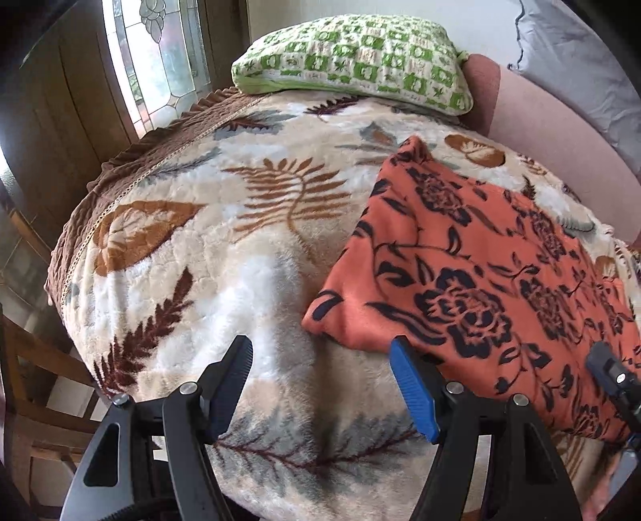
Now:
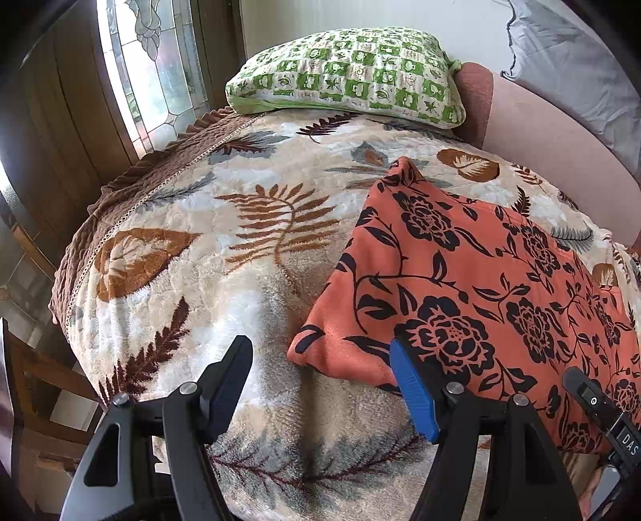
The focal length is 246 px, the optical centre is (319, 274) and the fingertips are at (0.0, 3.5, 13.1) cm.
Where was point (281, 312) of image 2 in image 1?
[296, 279]
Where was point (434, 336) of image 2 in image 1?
[454, 306]
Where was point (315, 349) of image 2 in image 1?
[333, 316]
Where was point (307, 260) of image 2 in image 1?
[321, 228]
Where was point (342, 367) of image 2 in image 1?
[362, 336]
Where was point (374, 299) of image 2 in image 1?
[393, 266]
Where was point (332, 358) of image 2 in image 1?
[351, 326]
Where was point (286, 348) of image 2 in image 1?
[301, 316]
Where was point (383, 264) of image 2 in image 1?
[401, 233]
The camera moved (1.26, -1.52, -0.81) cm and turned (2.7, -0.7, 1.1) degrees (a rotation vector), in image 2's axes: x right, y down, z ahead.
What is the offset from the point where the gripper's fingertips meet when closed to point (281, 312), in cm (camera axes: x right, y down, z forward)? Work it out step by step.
Match in image 1: (296, 279)
Lens distortion: small
Without the rotation = (296, 279) rotated by (-2.7, 0.7, -1.1) degrees = (299, 291)
Disparity in y = 291 − 312 = -21 px
Pixels from centre = 291 − 274 = 17 px
Depth = (focal length × move down − pixels from centre × move ahead) / disparity = (246 × (-1.52) − 17 × (-0.81)) / (-21) = (-373.92 − (-13.77)) / (-21) = -360.15 / (-21) = 17.1 cm
Right of the camera = (x − centre x) × depth / focal length = (281 − 319) × 17.1 / 246 = -2.6 cm
Down from the camera = (y − centre y) × depth / focal length = (312 − 274) × 17.1 / 246 = 2.6 cm
Offset = (right, down, depth) − fingertips = (-2.6, 2.6, 17.1) − (0.0, 3.5, 13.1) = (-2.6, -0.9, 4.0) cm
Between the fingers? no
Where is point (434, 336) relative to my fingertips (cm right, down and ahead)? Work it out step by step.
Match in image 1: (454, 306)
Lens distortion: too large to triangulate
Depth by eye ≈ 14.6 cm
Right of the camera ≈ 7.6 cm
Down from the camera ≈ 4.0 cm
Offset = (right, down, depth) − fingertips = (7.6, 4.0, 14.6) − (0.0, 3.5, 13.1) = (7.6, 0.5, 1.5) cm
Between the fingers? no
